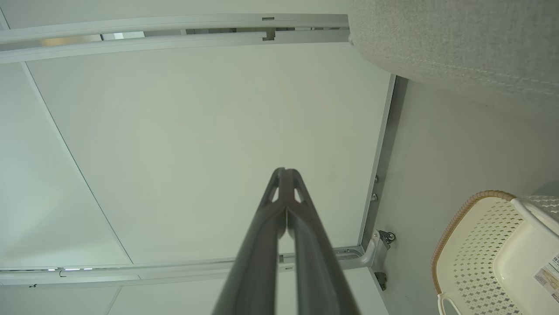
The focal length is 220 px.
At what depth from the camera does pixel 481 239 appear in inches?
16.76

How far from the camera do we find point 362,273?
94.8 cm

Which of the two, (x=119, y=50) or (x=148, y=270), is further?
(x=148, y=270)

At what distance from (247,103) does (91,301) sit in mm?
1086

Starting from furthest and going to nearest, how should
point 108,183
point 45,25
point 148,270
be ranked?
point 148,270
point 108,183
point 45,25

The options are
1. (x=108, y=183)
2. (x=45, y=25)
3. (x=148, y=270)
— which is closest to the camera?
(x=45, y=25)

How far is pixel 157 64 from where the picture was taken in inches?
25.93

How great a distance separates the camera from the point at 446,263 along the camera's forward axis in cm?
46.0

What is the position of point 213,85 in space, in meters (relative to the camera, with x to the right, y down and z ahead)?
(-0.214, -0.236, 0.699)

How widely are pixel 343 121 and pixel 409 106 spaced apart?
233 mm

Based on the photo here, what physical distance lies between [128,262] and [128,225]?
0.266 metres

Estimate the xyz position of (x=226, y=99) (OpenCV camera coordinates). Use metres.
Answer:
(-0.175, -0.197, 0.724)

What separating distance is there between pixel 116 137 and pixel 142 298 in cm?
68.2

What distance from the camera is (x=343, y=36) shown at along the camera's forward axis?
652 mm

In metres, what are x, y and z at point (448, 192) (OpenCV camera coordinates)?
(0.486, 0.100, 0.606)

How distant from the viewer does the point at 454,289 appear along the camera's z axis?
44.8 centimetres

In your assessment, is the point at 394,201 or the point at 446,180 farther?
the point at 394,201

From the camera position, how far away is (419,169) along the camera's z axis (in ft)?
2.361

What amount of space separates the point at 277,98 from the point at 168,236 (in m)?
0.805

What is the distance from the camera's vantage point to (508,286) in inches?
16.76

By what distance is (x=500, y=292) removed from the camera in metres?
0.428

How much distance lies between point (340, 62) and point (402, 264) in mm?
811

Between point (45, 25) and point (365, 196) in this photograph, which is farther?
point (365, 196)
